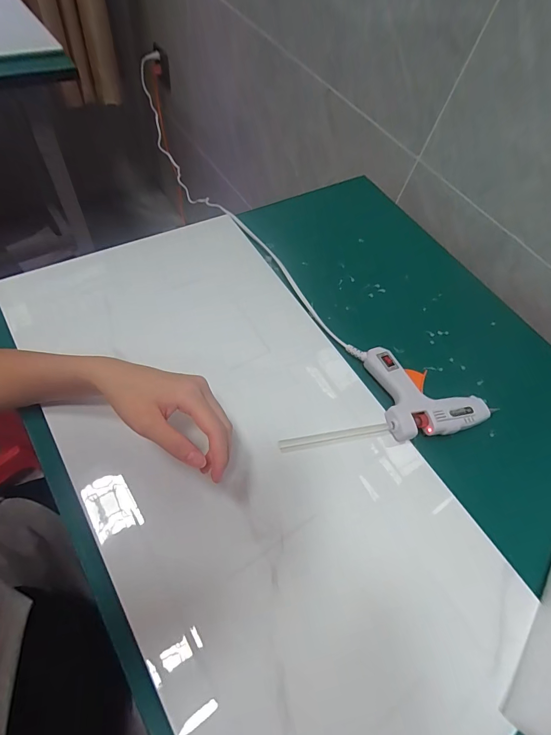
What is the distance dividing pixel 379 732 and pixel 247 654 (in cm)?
10.8

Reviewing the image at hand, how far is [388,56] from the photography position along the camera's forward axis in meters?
0.572

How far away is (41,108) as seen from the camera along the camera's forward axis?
687mm

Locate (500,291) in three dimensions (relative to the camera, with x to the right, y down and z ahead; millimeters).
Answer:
(359, -122, 567)

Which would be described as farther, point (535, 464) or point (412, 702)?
point (535, 464)

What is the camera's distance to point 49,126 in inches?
29.01

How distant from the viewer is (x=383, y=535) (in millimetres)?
318

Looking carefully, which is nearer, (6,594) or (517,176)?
(6,594)

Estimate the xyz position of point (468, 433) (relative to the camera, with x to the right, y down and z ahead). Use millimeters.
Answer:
(220, 75, 406)

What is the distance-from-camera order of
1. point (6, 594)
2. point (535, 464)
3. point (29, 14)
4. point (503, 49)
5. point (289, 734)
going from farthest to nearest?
1. point (29, 14)
2. point (503, 49)
3. point (535, 464)
4. point (6, 594)
5. point (289, 734)

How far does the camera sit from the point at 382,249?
52.9cm

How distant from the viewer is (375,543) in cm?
31.4

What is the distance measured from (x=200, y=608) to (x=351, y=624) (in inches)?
4.84

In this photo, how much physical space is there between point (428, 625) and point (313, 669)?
101mm

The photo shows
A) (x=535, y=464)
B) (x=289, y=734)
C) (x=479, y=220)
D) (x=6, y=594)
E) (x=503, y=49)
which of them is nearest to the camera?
(x=289, y=734)

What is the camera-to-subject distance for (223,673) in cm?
26.5

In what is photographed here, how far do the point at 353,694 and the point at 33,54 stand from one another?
3.220 ft

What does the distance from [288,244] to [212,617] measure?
1.423ft

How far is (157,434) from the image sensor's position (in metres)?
0.257

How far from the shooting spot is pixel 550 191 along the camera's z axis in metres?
0.465

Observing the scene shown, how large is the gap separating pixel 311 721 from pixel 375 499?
0.544 ft

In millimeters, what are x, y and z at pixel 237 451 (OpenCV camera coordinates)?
(-36, 81, 341)
